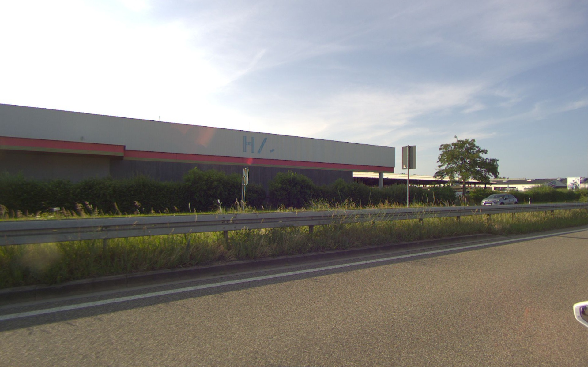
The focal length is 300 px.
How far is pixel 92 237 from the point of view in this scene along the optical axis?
4675 mm

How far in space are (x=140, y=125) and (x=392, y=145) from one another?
132 ft

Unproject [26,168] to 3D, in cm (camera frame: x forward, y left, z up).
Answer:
(2884, 2577, 164)

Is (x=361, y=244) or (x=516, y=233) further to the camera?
(x=516, y=233)

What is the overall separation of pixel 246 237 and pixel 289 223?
1022 millimetres

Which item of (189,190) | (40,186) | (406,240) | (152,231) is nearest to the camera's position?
(152,231)

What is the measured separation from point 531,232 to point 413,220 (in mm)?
4836

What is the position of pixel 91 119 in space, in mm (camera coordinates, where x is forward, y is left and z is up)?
(31328, 21260, 6590)

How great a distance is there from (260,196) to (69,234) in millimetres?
27097

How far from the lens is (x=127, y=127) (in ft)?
108

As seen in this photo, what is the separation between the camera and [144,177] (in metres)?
25.7

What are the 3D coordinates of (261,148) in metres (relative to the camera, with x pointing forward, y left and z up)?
(41.08, 4.76, 4.83)

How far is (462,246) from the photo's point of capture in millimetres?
7519

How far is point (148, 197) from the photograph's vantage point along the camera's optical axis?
25.2 m

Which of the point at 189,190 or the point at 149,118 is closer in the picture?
the point at 189,190

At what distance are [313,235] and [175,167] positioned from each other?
32590mm

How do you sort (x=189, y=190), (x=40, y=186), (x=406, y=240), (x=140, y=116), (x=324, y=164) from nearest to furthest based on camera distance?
(x=406, y=240) → (x=40, y=186) → (x=189, y=190) → (x=140, y=116) → (x=324, y=164)

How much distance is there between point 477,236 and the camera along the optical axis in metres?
8.96

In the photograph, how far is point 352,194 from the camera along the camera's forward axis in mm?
36406

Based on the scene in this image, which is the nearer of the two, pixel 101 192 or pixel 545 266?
pixel 545 266

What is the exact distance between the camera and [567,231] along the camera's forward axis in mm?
10478

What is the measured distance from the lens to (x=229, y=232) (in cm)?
599

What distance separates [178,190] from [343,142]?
29190 mm
